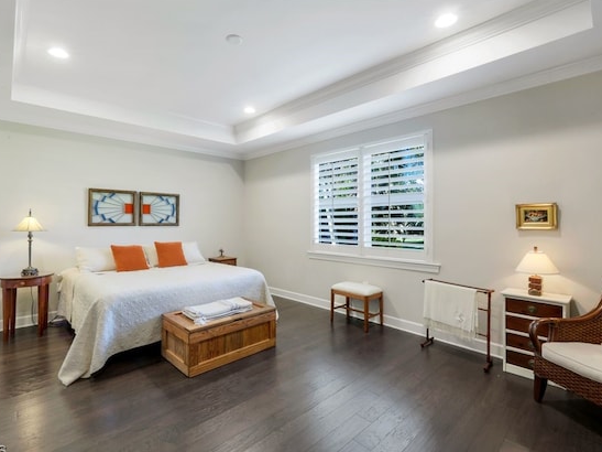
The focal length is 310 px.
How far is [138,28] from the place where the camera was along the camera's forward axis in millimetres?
2420

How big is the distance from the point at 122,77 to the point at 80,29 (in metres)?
0.82

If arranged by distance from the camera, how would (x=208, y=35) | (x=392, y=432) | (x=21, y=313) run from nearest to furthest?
(x=392, y=432)
(x=208, y=35)
(x=21, y=313)

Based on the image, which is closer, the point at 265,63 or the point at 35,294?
the point at 265,63

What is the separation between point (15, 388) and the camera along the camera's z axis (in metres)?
2.25

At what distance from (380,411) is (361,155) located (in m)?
3.00

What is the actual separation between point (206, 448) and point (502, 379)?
239 centimetres

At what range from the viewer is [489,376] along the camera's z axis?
2717mm

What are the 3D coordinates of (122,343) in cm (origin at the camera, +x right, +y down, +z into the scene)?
(-161, 105, 269)

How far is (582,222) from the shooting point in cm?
273

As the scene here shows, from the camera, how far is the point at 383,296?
398 centimetres

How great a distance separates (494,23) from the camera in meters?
2.54

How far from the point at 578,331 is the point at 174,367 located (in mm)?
3203

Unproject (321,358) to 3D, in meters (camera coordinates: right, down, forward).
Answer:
(0.19, 1.27, 2.98)

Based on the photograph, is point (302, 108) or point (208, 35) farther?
point (302, 108)

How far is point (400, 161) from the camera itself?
3817 millimetres

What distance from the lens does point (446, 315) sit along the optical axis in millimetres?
3201

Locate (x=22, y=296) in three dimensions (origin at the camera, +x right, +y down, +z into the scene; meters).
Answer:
(-3.43, 0.86, 3.61)

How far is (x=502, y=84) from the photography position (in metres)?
3.06

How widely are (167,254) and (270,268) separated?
6.06 ft

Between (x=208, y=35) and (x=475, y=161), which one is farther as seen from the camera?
(x=475, y=161)

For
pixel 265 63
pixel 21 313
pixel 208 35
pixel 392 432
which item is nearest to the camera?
pixel 392 432

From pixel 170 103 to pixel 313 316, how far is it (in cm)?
338
